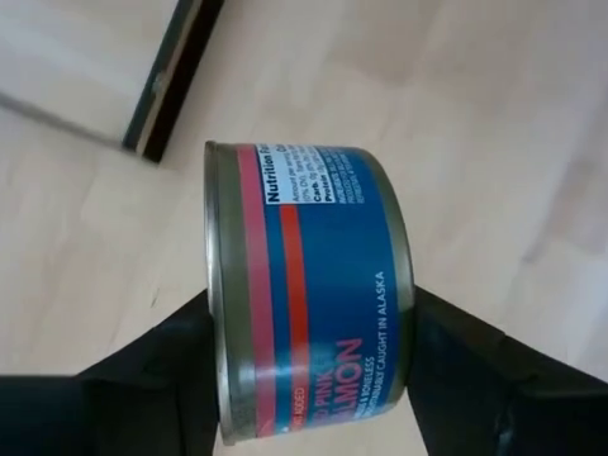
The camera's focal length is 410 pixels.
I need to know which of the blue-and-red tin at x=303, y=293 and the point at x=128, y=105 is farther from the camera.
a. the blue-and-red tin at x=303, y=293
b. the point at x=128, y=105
b
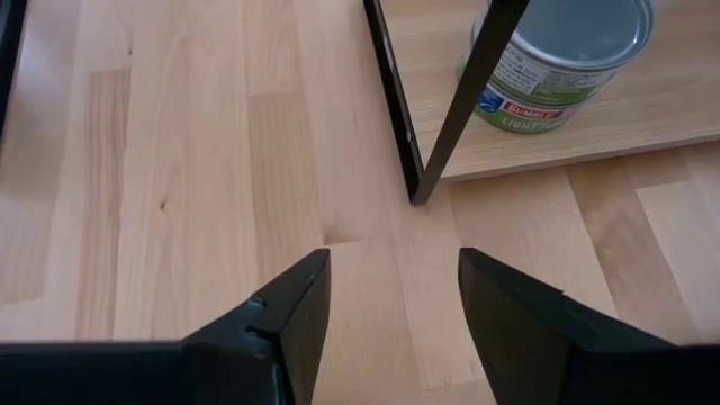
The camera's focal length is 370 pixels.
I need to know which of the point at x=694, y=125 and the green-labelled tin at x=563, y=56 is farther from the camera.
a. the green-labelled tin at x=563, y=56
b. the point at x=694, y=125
b
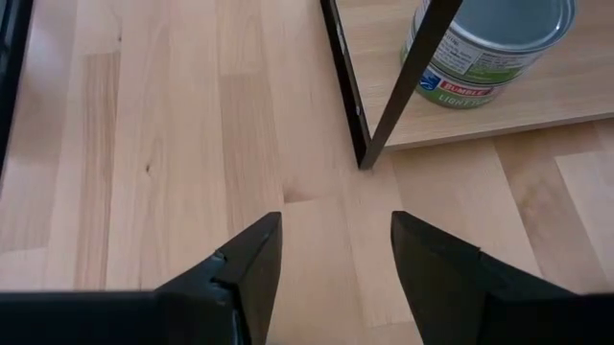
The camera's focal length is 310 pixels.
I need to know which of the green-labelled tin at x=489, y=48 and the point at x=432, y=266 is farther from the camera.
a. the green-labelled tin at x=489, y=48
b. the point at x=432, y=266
a
